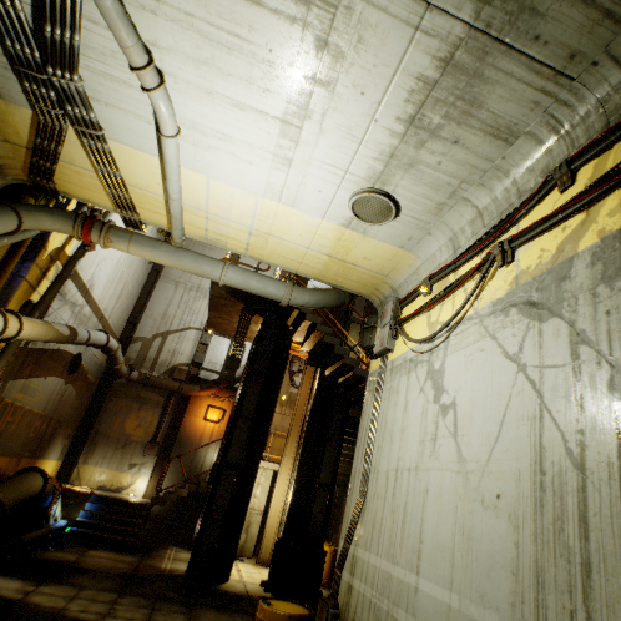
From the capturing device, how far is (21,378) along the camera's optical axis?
11.5 m

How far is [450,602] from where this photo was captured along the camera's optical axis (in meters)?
4.03

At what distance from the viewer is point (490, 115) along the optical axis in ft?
15.4

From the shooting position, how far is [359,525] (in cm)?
679

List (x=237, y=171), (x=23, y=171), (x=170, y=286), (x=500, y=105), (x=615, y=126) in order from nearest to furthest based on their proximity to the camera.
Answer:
(x=615, y=126) < (x=500, y=105) < (x=237, y=171) < (x=23, y=171) < (x=170, y=286)

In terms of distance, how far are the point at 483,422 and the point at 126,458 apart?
17.3 m

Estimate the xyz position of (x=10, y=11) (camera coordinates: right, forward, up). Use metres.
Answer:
(-3.48, 5.01, 3.49)

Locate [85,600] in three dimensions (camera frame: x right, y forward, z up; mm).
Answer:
(-4350, 7987, -5649)

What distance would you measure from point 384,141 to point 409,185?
0.86 meters

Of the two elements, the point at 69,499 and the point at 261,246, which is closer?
the point at 261,246

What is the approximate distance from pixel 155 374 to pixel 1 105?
14.2 m

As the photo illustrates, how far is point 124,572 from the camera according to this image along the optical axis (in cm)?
1036

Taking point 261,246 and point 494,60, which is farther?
point 261,246

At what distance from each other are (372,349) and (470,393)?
4235mm

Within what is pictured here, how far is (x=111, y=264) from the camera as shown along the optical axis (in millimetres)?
15355

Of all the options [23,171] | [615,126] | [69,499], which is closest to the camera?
[615,126]

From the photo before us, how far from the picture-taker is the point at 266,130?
5.75 m

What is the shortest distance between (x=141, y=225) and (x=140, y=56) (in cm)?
416

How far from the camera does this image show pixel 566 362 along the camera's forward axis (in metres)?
3.53

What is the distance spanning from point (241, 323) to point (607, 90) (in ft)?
43.9

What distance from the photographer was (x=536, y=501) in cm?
337

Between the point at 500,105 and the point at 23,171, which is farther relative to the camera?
the point at 23,171

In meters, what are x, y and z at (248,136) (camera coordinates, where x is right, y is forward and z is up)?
(-0.87, 5.94, 2.53)
